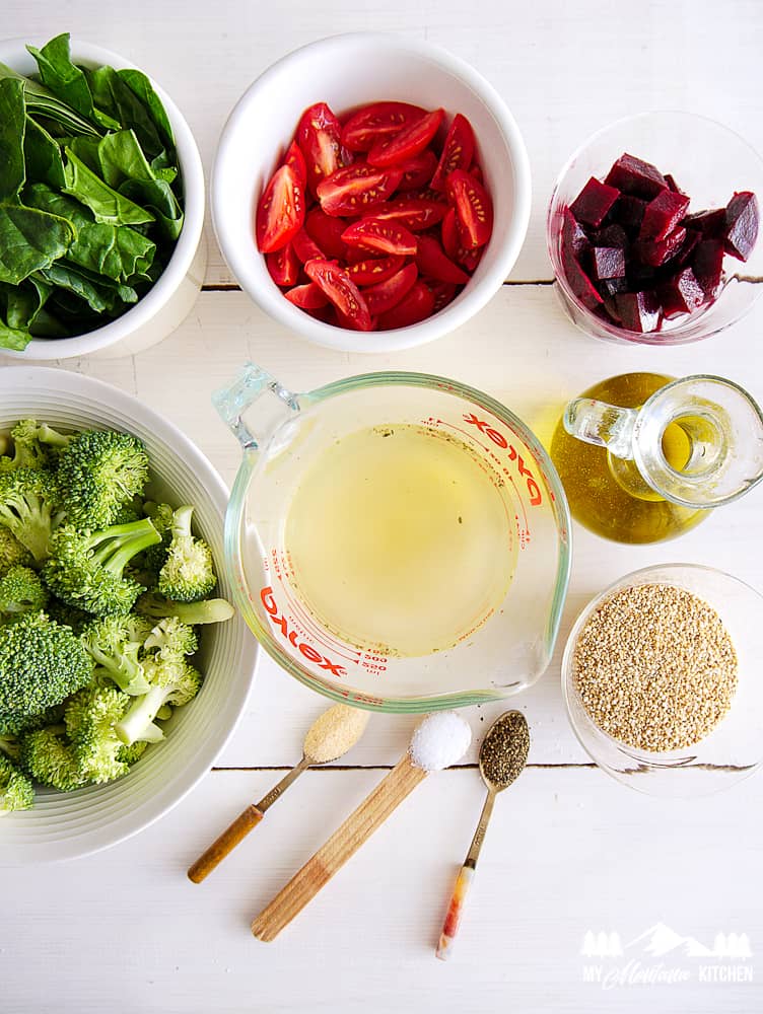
(1) Please report the distance between the lens and the broccoli floret at [97, 566].
Solution: ~472 mm.
(2) Could you tell me how far apart the white bowl of tomatoes at [369, 191] and the quartered cherry tomato at [321, 144] really are?
Solution: ~27 mm.
(3) How far is the white bowl of tomatoes at [369, 191] from where the picture was taken?
Solution: ~483 mm.
(4) Depth of the quartered cherry tomato at [321, 144] from the viewer?
Solution: ~486 mm.
(5) Is distance camera to the pyrex measuring cup at [271, 562] smaller than 660 mm? (Y/N)
Solution: Y.
(6) The broccoli floret at [97, 566] and the pyrex measuring cup at [271, 562]: distance?
Solution: ~67 mm.
(7) Depth reading at the point at [548, 836]?
Solution: ~536 mm.
